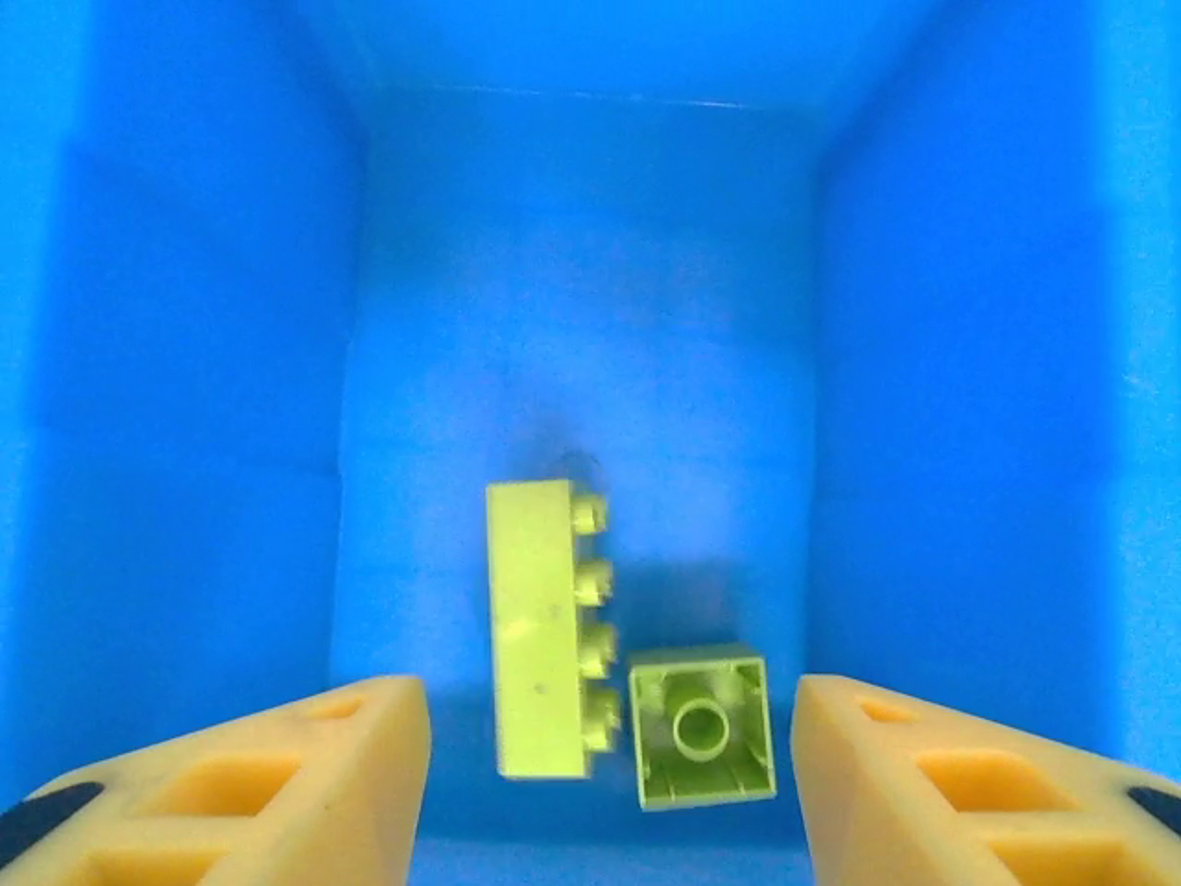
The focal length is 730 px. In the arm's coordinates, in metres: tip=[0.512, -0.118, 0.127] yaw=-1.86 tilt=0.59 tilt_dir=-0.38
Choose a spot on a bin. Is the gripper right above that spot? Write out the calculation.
Bin: at (809, 277)
Going straight down, the gripper lands at: (590, 647)
Gap right in the picture: about 0.061 m
Gap up in the picture: about 0.095 m
Picture right, in the arm's axes = (cos(yaw), sin(yaw)) = (cos(-1.86), sin(-1.86)) = (-0.285, -0.958)
Picture up, in the arm's axes = (-sin(yaw), cos(yaw)) = (0.958, -0.285)
Move = gap right * picture right + gap up * picture up = 0.061 * (-0.285, -0.958) + 0.095 * (0.958, -0.285) = (0.074, -0.086) m
New position = tip + move = (0.512, -0.118) + (0.074, -0.086) = (0.586, -0.204) m
Length of the move = sqrt(0.074^2 + (-0.086)^2) = 0.113 m
Lined up (within 0.02 m)? 0.113 >= 0.02, so no
